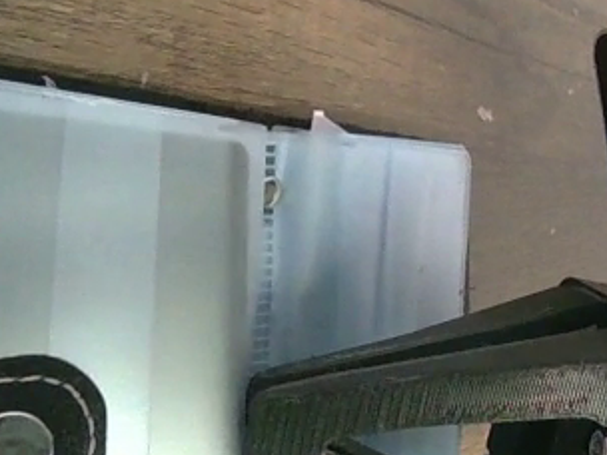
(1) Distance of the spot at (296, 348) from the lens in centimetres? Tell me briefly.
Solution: The spot at (296, 348) has a depth from the camera of 15.9 centimetres.
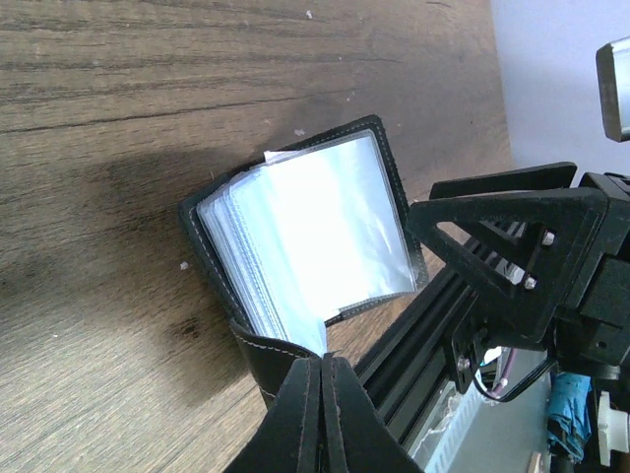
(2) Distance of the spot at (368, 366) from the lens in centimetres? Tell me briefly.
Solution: The spot at (368, 366) has a depth from the camera of 27.6 centimetres.
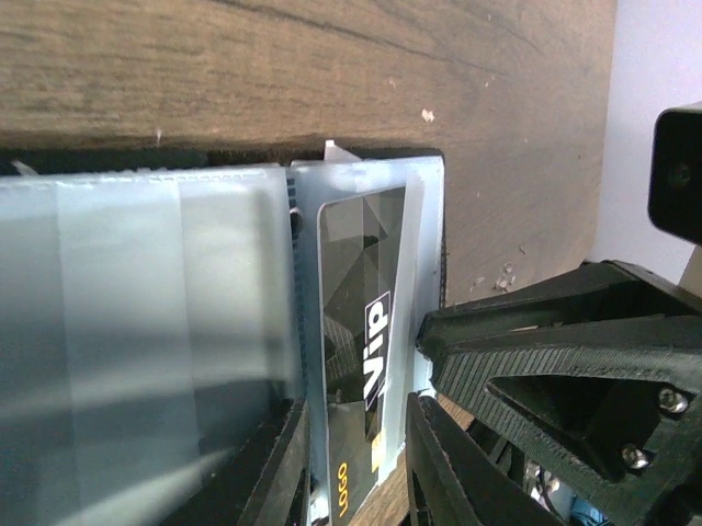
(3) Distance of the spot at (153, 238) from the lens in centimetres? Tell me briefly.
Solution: The spot at (153, 238) has a depth from the camera of 6.3 centimetres.
